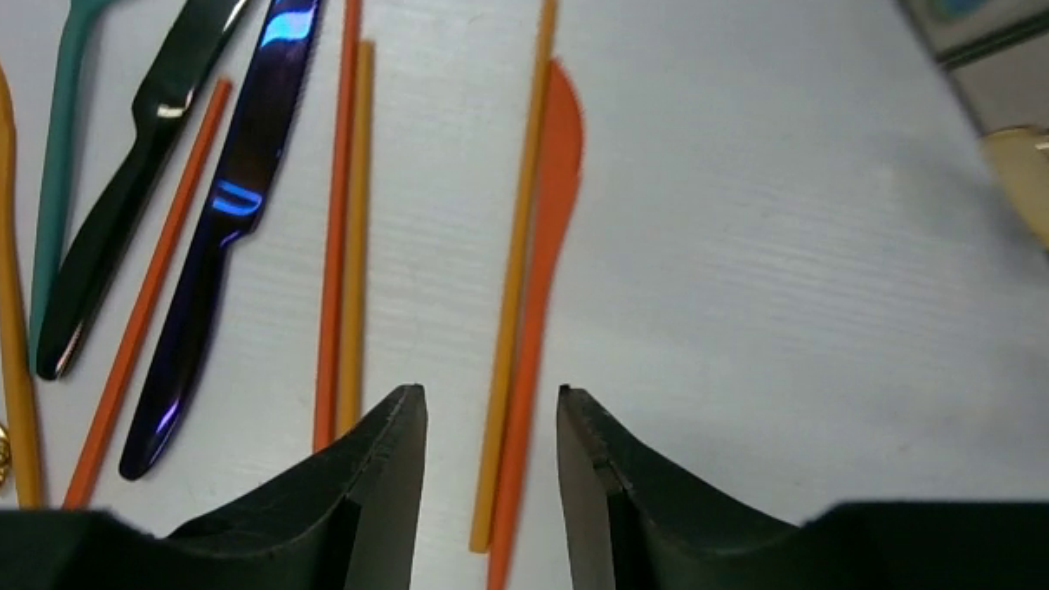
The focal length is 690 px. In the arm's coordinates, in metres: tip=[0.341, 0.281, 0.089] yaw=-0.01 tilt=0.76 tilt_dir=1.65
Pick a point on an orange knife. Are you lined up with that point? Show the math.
Orange knife: at (545, 264)
Spot straight below the gripper: (512, 342)
Offset right in the picture ≈ 0.011 m
Offset up in the picture ≈ 0.026 m
Picture right, in the arm's axes = (cos(yaw), sin(yaw)) = (cos(-0.01), sin(-0.01)) = (1.000, -0.010)
Picture up, in the arm's axes = (-sin(yaw), cos(yaw)) = (0.010, 1.000)
Move = offset right * picture right + offset up * picture up = 0.011 * (1.000, -0.010) + 0.026 * (0.010, 1.000) = (0.011, 0.026) m
Goal = tip + move = (0.341, 0.281) + (0.011, 0.026) = (0.352, 0.307) m
Length of the move = sqrt(0.011^2 + 0.026^2) = 0.028 m
Lined up (within 0.02 m)? 0.028 >= 0.02, so no
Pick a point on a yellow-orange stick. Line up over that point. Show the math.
Yellow-orange stick: at (515, 240)
Spot straight below the gripper: (512, 342)
Offset right in the picture ≈ 0.002 m
Offset up in the picture ≈ 0.035 m
Picture right, in the arm's axes = (cos(yaw), sin(yaw)) = (cos(-0.01), sin(-0.01)) = (1.000, -0.010)
Picture up, in the arm's axes = (-sin(yaw), cos(yaw)) = (0.010, 1.000)
Move = offset right * picture right + offset up * picture up = 0.002 * (1.000, -0.010) + 0.035 * (0.010, 1.000) = (0.002, 0.035) m
Goal = tip + move = (0.341, 0.281) + (0.002, 0.035) = (0.343, 0.316) m
Length of the move = sqrt(0.002^2 + 0.035^2) = 0.035 m
Lined up before the move (within 0.02 m)? 0.035 >= 0.02, so no
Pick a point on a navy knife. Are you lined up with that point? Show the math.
Navy knife: at (243, 196)
Spot straight below the gripper: (512, 342)
Offset right in the picture ≈ -0.091 m
Offset up in the picture ≈ 0.050 m
Picture right, in the arm's axes = (cos(yaw), sin(yaw)) = (cos(-0.01), sin(-0.01)) = (1.000, -0.010)
Picture up, in the arm's axes = (-sin(yaw), cos(yaw)) = (0.010, 1.000)
Move = offset right * picture right + offset up * picture up = -0.091 * (1.000, -0.010) + 0.050 * (0.010, 1.000) = (-0.090, 0.051) m
Goal = tip + move = (0.341, 0.281) + (-0.090, 0.051) = (0.251, 0.332) m
Length of the move = sqrt((-0.090)^2 + 0.051^2) = 0.103 m
Lined up (within 0.02 m)? 0.103 >= 0.02, so no
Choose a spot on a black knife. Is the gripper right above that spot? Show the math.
Black knife: at (156, 144)
Spot straight below the gripper: (512, 342)
Offset right in the picture ≈ -0.121 m
Offset up in the picture ≈ 0.068 m
Picture right, in the arm's axes = (cos(yaw), sin(yaw)) = (cos(-0.01), sin(-0.01)) = (1.000, -0.010)
Picture up, in the arm's axes = (-sin(yaw), cos(yaw)) = (0.010, 1.000)
Move = offset right * picture right + offset up * picture up = -0.121 * (1.000, -0.010) + 0.068 * (0.010, 1.000) = (-0.120, 0.069) m
Goal = tip + move = (0.341, 0.281) + (-0.120, 0.069) = (0.221, 0.350) m
Length of the move = sqrt((-0.120)^2 + 0.069^2) = 0.138 m
Lined up (within 0.02 m)? 0.138 >= 0.02, so no
